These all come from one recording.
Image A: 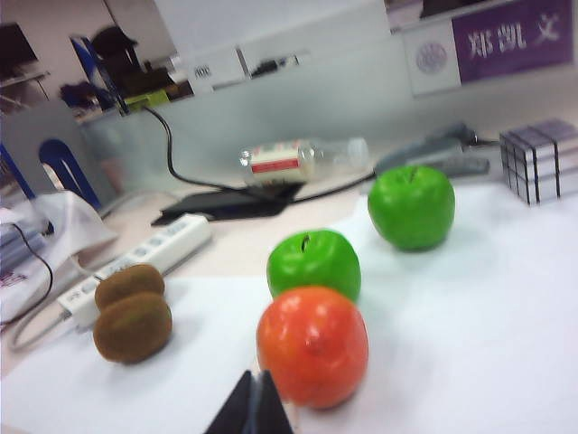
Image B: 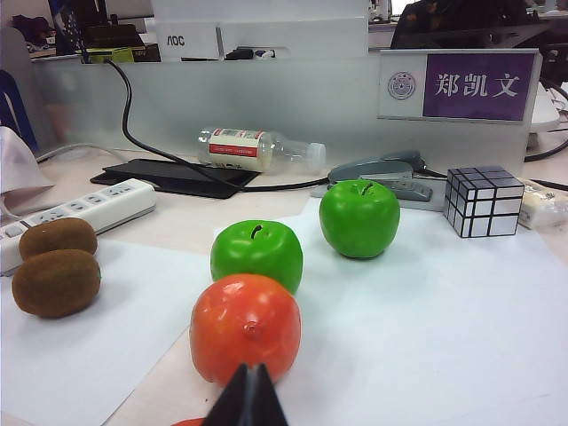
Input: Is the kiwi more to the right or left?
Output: Left.
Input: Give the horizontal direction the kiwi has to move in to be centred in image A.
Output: Right.
